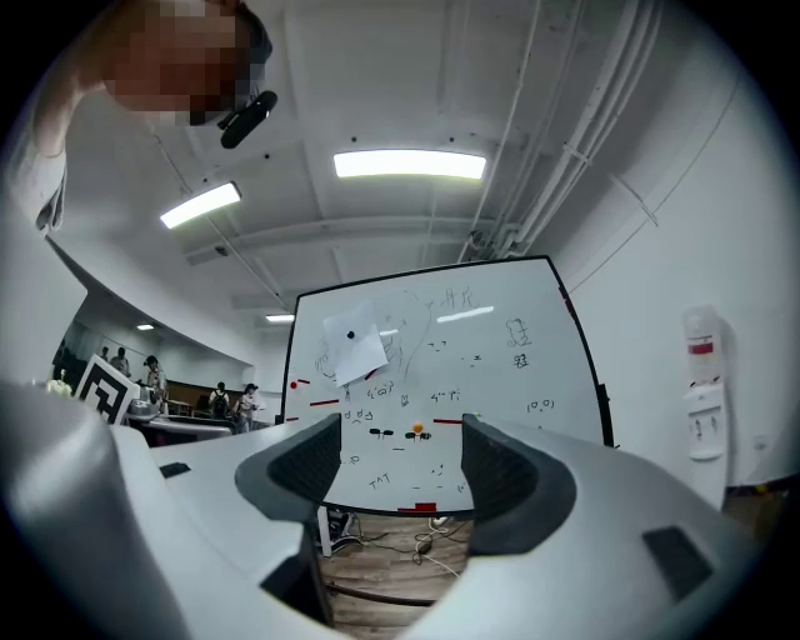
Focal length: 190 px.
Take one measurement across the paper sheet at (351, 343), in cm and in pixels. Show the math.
Physical size ≈ 20.3 cm
Opposite edges: (330, 350), (379, 336)
Size in pixels = √((379 − 330)² + (350 − 336)²) = 51 px
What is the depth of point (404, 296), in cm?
75.2
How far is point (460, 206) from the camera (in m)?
2.237
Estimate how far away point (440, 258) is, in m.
3.009
